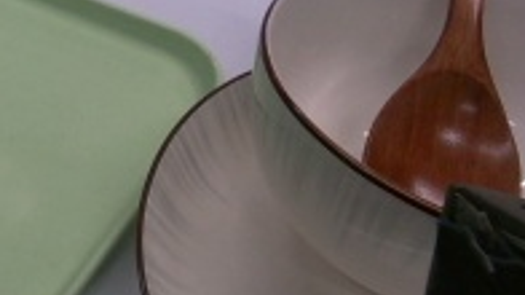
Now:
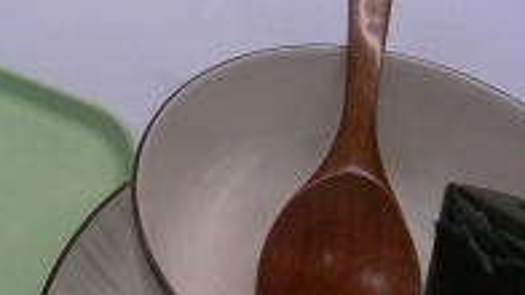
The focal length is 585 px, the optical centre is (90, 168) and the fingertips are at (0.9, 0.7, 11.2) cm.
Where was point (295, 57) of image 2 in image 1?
out of view
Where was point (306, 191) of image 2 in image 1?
[411, 84]
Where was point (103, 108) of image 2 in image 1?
[184, 34]
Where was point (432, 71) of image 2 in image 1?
out of view
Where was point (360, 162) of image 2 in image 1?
[466, 59]
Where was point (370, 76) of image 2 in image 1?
out of view
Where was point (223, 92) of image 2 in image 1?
out of view
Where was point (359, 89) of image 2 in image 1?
out of view
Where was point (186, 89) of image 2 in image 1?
out of view
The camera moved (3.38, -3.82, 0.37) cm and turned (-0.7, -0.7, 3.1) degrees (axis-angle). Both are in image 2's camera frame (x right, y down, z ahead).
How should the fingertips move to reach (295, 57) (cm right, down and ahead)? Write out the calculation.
In image 1: out of view, so can't triangulate
Depth by eye ≈ 17.5 cm
Right of the camera = (x − centre x) × depth / focal length = (295 − 90) × 17.5 / 585 = 6.1 cm
Down from the camera = (y − centre y) × depth / focal length = (57 − 168) × 17.5 / 585 = -3.3 cm
Offset = (right, down, depth) − fingertips = (6.1, -3.3, 17.5) − (0.9, 0.7, 11.2) = (5.2, -4.0, 6.3) cm
If I closed now, would that point be between the fingertips? no
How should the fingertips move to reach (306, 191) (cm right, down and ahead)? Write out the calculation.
In image 1: (411, 84)
Lens distortion: small
Corrected for the turn = (411, 84) rotated by (0.7, 0.7, -3.1) degrees = (416, 59)
Shift in y = 59 − 191 = -132 px
Pixels from centre = 59 − 168 = -109 px
Depth = (focal length × move down − pixels from centre × move ahead) / shift = (585 × (-3.82) − (-109) × 0.37) / (-132) = (-2234.7 − (-40.33)) / (-132) = -2194.37 / (-132) = 16.6 cm
Right of the camera = (x − centre x) × depth / focal length = (306 − 90) × 16.6 / 585 = 6.1 cm
Down from the camera = (y − centre y) × depth / focal length = (191 − 168) × 16.6 / 585 = 0.7 cm
Offset = (right, down, depth) − fingertips = (6.1, 0.7, 16.6) − (0.9, 0.7, 11.2) = (5.2, 0.0, 5.4) cm
If I closed now, would that point be between the fingertips? no
